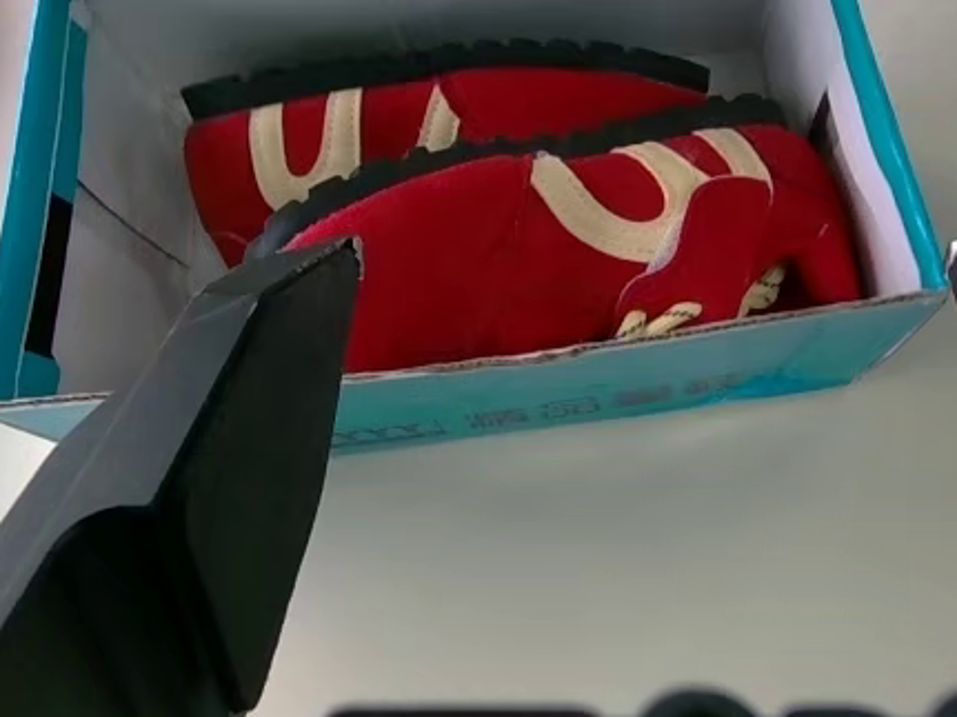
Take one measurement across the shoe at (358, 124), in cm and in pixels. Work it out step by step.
Physical size ≈ 12.5 cm
Edge pixels: (189, 184), (589, 44)
Apparent size = √((589 - 189)² + (184 - 44)²) = 424 px
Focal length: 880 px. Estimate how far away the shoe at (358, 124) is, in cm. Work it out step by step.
Depth = focal length × physical size / apparent size = 880 × 12.5 / 424 = 25.9 cm
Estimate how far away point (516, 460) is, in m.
0.253
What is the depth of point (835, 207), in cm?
22.9
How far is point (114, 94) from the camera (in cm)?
24.7
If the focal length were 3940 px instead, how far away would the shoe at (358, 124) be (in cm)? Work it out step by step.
Depth = focal length × physical size / apparent size = 3940 × 12.5 / 424 = 116.2 cm
